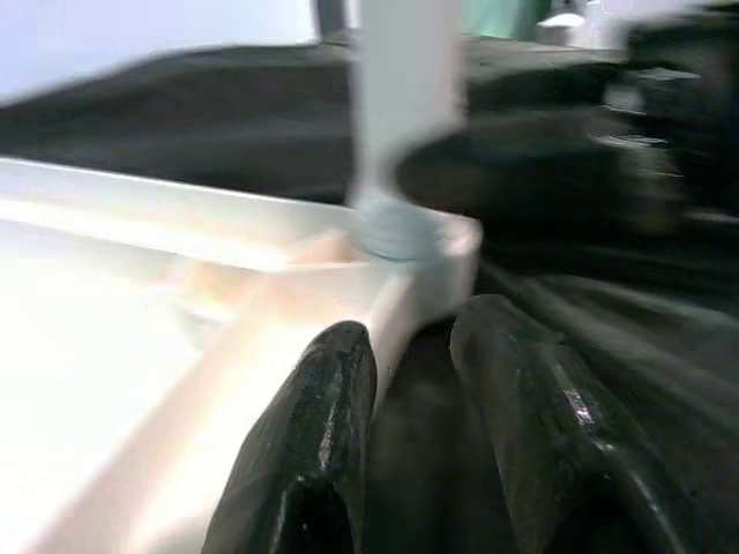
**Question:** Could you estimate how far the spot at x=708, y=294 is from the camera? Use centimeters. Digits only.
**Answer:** 18.5

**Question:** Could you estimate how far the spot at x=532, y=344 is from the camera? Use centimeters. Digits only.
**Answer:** 7.3

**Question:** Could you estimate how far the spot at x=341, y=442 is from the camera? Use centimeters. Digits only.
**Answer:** 6.2

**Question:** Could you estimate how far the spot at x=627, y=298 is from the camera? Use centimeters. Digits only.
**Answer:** 18.7

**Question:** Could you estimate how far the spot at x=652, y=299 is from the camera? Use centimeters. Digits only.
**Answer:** 18.6

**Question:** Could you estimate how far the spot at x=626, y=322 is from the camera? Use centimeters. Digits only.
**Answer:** 17.7

